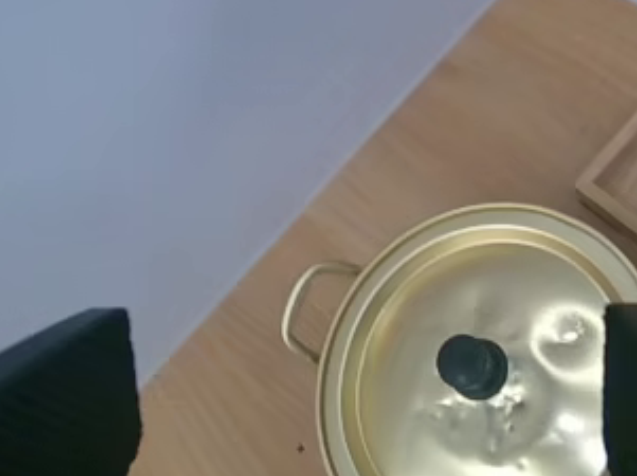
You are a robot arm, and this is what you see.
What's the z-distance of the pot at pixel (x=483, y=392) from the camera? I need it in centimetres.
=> about 36.9 centimetres
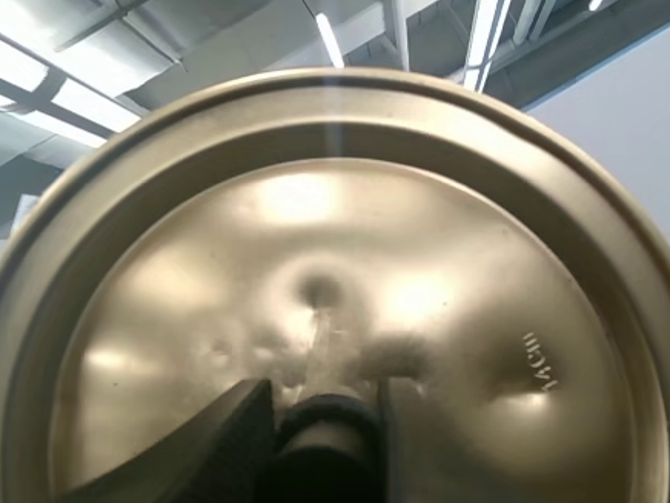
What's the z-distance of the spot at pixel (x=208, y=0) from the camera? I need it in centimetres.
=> about 249.6 centimetres
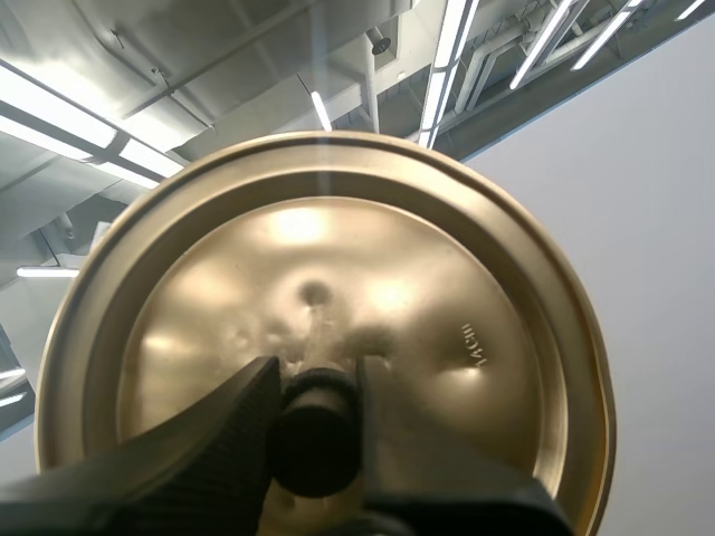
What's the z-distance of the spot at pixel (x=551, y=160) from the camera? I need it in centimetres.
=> about 47.3 centimetres
